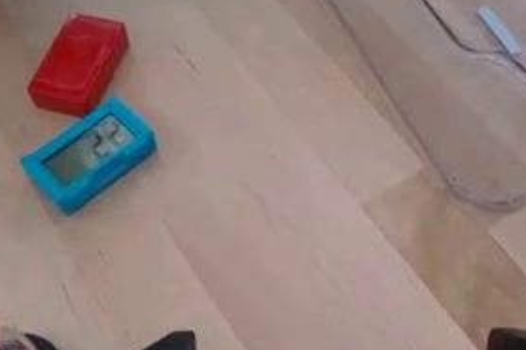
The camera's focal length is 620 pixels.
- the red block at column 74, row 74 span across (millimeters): 38
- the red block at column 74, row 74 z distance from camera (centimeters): 34.0
